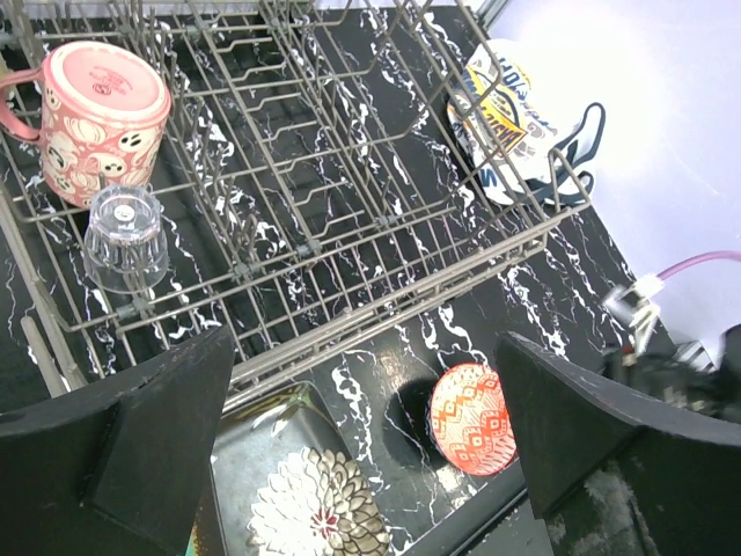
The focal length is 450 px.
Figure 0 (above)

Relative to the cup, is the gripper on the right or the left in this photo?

Right.

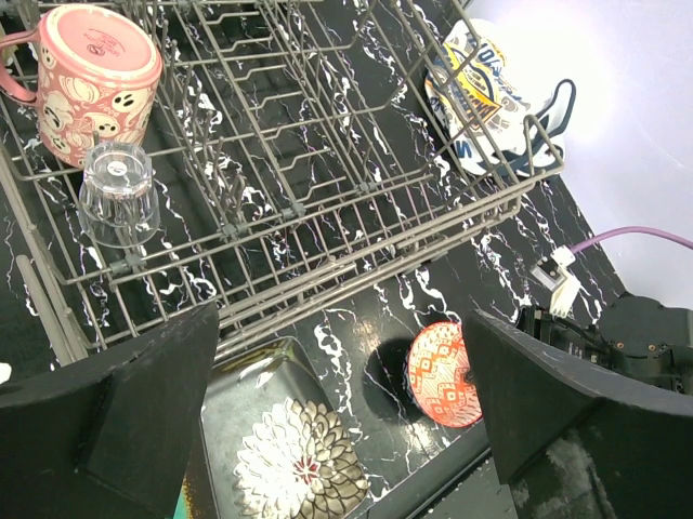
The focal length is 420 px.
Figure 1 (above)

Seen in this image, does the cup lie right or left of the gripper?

Left.

